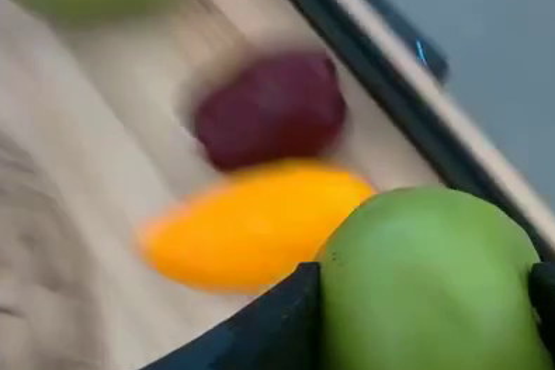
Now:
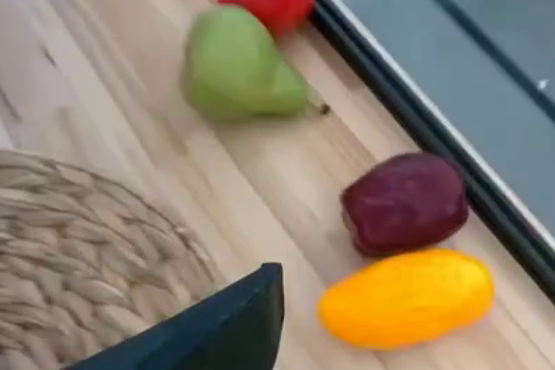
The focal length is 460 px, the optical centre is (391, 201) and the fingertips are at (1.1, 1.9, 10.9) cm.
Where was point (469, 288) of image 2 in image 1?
[331, 211]
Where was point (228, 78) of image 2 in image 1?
out of view
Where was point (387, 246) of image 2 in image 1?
[243, 163]
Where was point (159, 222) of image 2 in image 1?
out of view
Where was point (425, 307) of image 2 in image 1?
[268, 239]
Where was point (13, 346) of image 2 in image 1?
out of view
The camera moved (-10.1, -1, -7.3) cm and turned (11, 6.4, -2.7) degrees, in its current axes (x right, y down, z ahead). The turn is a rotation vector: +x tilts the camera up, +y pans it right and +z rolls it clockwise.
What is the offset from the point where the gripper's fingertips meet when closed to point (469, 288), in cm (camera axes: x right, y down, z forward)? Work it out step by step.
Match in image 1: (331, 211)
Lens distortion: small
Without the rotation = (331, 211) rotated by (-11, -6.4, 2.7) degrees = (273, 298)
Shift in x = 273 - 469 = -196 px
Pixels from centre = 273 - 391 = -118 px
Depth = (focal length * move right - pixels from centre * move ahead) / shift = (460 * (-10.1) - (-118) * (-7.3)) / (-196) = (-4646 - 861.4) / (-196) = -5507.4 / (-196) = 28.1 cm
Right of the camera = (x - centre x) * depth / focal length = (469 - 391) * 28.1 / 460 = 4.8 cm
Down from the camera = (y - centre y) * depth / focal length = (288 - 201) * 28.1 / 460 = 5.3 cm
From the fingertips = (right, down, depth) - fingertips = (4.8, 5.3, 28.1) - (1.1, 1.9, 10.9) = (3.7, 3.4, 17.2) cm
If I closed now, would that point be between the fingertips? no
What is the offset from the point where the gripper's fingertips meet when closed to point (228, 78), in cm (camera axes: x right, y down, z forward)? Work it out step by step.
Match in image 1: out of view, so can't triangulate
Estimated depth ≈ 30.8 cm
Right of the camera = (x - centre x) * depth / focal length = (228 - 391) * 30.8 / 460 = -10.9 cm
Down from the camera = (y - centre y) * depth / focal length = (78 - 201) * 30.8 / 460 = -8.2 cm
From the fingertips = (right, down, depth) - fingertips = (-10.9, -8.2, 30.8) - (1.1, 1.9, 10.9) = (-12.0, -10.1, 19.9) cm
If I closed now, would that point be between the fingertips? no
